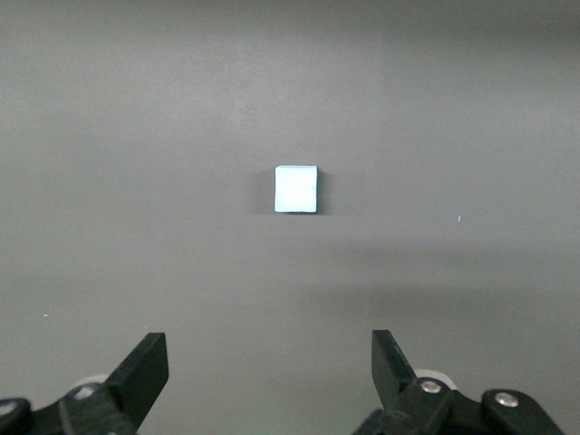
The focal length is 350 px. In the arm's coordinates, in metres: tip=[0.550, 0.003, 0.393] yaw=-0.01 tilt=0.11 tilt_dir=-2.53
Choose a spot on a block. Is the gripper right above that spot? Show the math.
Block: pixel (296, 181)
Spot straight below the gripper: (308, 222)
Error right in the picture ≈ -0.016 m
Error up in the picture ≈ 0.067 m
Picture right, in the arm's axes = (cos(yaw), sin(yaw)) = (cos(-0.01), sin(-0.01)) = (1.000, -0.010)
Picture up, in the arm's axes = (-sin(yaw), cos(yaw)) = (0.010, 1.000)
Move = error right × picture right + error up × picture up = -0.016 × (1.000, -0.010) + 0.067 × (0.010, 1.000) = (-0.015, 0.067) m
Target = tip + move = (0.550, 0.003) + (-0.015, 0.067) = (0.535, 0.070) m
Distance to move = √((-0.015)² + 0.067²) = 0.069 m
Lined up (within 0.02 m)? 0.069 ≥ 0.02, so no
